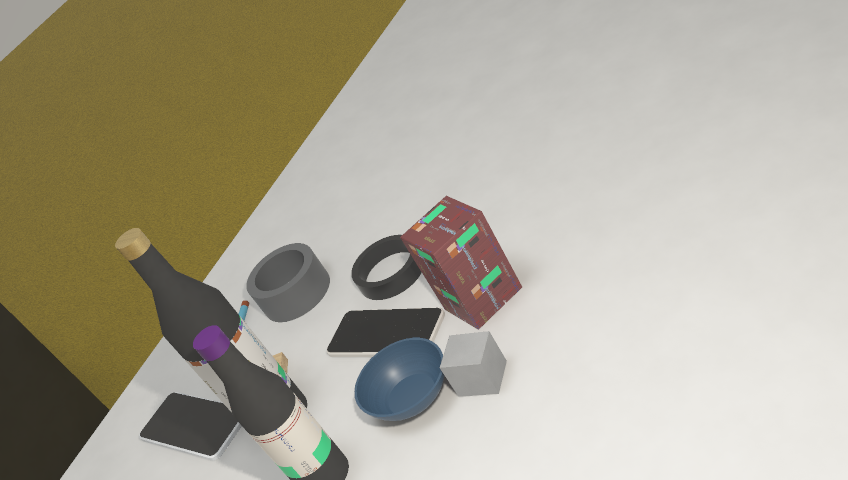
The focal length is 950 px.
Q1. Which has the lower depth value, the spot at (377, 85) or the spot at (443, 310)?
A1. The spot at (443, 310).

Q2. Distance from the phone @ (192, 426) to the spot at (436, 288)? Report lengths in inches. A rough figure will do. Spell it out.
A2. Fourteen inches.

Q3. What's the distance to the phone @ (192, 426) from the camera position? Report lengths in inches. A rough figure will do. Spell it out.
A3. Forty-six inches.

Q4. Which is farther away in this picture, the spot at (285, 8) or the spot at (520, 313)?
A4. The spot at (285, 8).

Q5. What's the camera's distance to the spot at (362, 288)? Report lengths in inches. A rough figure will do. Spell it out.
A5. Forty-eight inches.

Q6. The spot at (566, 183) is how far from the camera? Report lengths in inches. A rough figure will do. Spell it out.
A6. Forty-eight inches.

